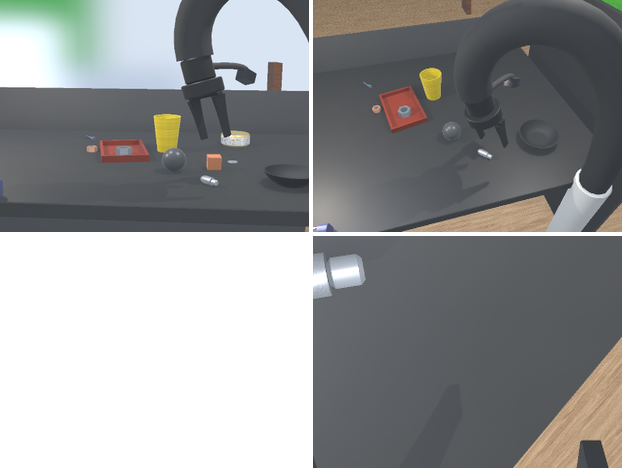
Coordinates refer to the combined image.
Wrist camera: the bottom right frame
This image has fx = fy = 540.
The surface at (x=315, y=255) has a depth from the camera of 20.7 cm.
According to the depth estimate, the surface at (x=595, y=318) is 25.9 cm from the camera.
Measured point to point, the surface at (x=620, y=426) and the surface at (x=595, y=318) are 112.4 cm apart.
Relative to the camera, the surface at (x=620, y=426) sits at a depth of 131.9 cm.
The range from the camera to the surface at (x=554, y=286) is 24.6 cm.
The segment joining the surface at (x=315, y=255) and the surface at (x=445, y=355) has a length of 7.6 cm.
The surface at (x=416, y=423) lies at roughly 26.4 cm from the camera.
